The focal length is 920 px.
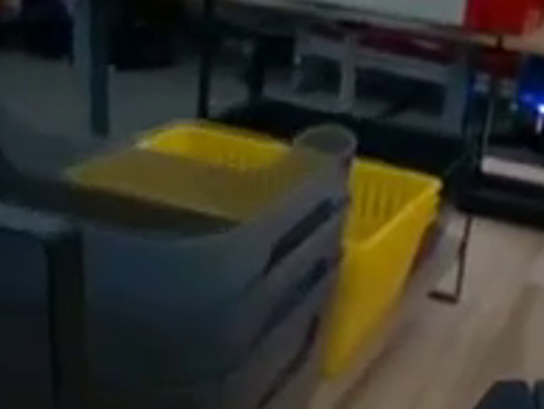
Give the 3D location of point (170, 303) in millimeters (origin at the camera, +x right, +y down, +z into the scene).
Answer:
(-25, 26, 246)

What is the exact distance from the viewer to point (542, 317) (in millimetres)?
593

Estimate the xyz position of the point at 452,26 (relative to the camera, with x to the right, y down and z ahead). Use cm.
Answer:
(13.3, -13.0, 66.8)

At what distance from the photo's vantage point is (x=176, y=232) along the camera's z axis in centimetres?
38.6

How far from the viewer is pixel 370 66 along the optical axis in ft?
11.973

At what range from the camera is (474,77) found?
3.084 m

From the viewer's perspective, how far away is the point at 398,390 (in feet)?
1.623

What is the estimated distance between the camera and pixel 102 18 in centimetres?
366.4

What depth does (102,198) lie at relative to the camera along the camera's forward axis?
0.404 metres

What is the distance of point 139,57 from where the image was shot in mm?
4349

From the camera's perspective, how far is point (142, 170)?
424 mm
